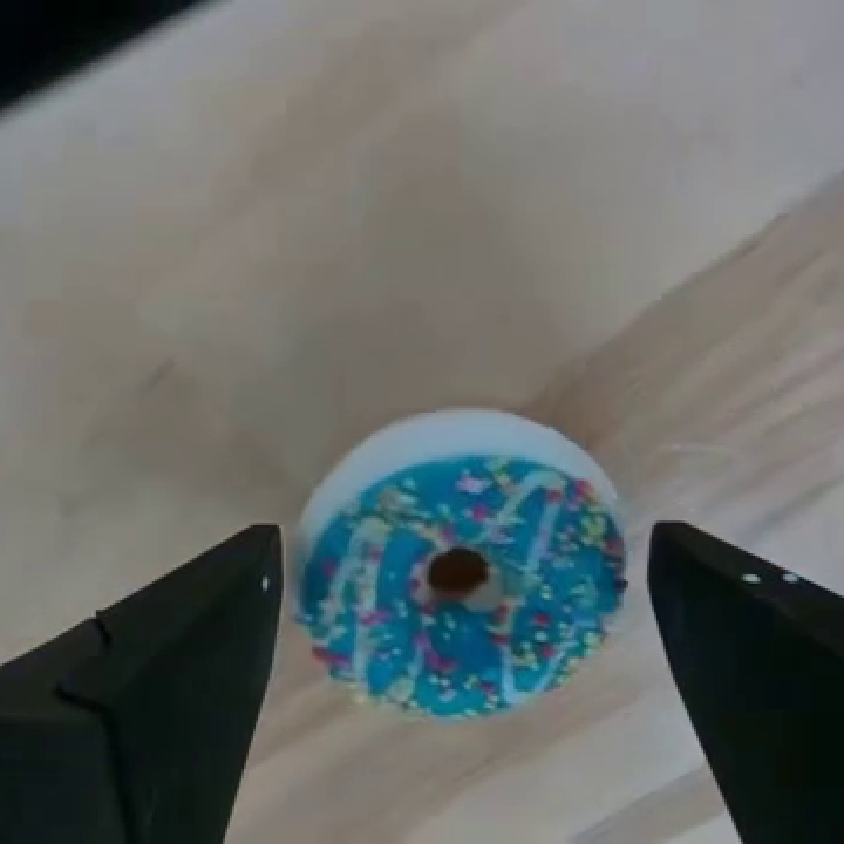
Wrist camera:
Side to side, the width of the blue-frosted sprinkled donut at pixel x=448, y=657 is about 0.05 meters.
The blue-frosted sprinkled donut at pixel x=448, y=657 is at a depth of 0.11 meters.
